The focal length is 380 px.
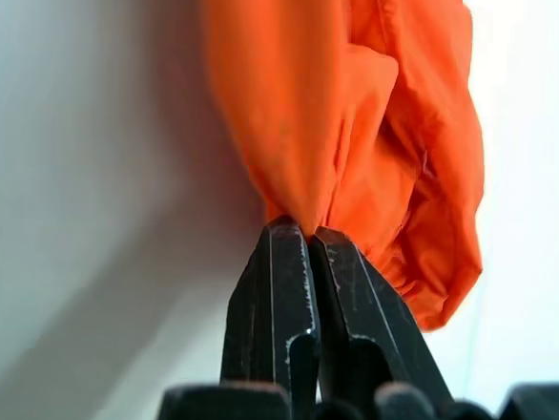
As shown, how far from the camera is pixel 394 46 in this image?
0.125 metres

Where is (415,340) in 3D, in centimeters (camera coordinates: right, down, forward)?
(2.2, 2.1, 6.0)

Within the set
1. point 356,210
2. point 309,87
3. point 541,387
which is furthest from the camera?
point 356,210

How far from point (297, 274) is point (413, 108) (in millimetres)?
93

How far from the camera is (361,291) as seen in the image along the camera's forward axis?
6.5 centimetres

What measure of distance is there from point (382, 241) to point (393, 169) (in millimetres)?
27

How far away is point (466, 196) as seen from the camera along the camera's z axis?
0.487 ft

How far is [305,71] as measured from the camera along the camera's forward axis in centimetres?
8.2

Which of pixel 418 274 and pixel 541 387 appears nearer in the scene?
pixel 541 387

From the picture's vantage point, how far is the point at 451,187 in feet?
0.480

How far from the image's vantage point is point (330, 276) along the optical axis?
0.068 metres

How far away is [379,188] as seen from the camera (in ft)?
0.432

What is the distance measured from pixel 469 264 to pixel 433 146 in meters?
0.055

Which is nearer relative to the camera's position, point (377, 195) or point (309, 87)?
point (309, 87)

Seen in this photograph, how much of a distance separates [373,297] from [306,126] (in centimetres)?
3.9

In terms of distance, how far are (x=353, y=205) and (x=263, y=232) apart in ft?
0.175

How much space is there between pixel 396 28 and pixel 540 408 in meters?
0.116

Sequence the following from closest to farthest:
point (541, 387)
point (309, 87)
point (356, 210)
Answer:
point (541, 387), point (309, 87), point (356, 210)

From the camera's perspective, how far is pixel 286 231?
7.7cm

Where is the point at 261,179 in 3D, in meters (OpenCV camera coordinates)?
(-0.004, -0.007, 0.085)

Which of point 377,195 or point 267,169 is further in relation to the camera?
point 377,195

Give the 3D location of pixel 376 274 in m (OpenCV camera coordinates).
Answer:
(0.018, 0.012, 0.069)

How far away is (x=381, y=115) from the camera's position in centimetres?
11.3
